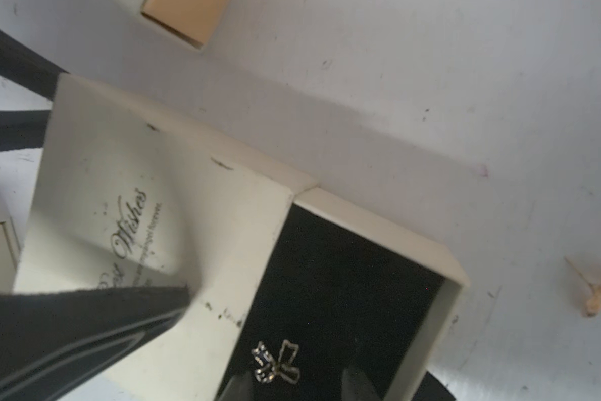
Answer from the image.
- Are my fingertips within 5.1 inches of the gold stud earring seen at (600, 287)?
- yes
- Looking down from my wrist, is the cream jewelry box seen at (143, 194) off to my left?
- yes
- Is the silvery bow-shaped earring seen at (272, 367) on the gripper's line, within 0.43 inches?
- no
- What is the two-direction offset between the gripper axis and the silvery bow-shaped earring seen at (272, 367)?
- left by 0.1 inches, down by 0.9 inches
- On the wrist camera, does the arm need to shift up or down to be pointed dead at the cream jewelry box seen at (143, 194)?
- up
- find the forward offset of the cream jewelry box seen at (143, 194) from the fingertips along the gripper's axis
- 1.0 inches
